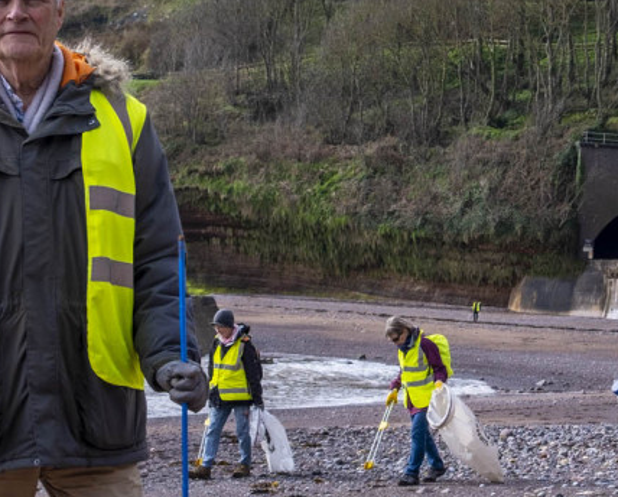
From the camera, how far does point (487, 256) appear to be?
5166 cm

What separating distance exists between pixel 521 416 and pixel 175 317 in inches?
579

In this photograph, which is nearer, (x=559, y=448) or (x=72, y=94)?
(x=72, y=94)

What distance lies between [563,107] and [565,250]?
7.75 m

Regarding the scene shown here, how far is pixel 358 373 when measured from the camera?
2683 centimetres

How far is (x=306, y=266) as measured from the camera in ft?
183

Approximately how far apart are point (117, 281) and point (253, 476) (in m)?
9.01

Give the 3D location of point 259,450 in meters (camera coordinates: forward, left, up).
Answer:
(14.50, 0.57, -2.31)

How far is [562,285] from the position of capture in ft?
163

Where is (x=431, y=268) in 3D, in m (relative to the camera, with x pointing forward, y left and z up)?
(52.71, -5.08, -0.80)

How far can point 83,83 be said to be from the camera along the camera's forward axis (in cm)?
340

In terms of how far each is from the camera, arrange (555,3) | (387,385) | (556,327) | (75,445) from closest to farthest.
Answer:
1. (75,445)
2. (387,385)
3. (556,327)
4. (555,3)

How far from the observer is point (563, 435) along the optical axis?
46.7 ft

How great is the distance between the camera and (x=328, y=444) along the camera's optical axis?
14.5 meters

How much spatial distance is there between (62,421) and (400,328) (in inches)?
346

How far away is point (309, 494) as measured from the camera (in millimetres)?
10487

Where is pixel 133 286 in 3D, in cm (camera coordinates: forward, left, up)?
(335, 45, -10)

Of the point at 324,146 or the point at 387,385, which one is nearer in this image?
the point at 387,385

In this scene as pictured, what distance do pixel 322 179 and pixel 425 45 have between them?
826cm

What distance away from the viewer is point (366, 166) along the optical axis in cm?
5668

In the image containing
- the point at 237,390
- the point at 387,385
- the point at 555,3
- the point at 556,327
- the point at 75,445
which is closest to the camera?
the point at 75,445

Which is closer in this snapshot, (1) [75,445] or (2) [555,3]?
(1) [75,445]

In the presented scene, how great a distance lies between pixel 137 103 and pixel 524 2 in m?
55.8
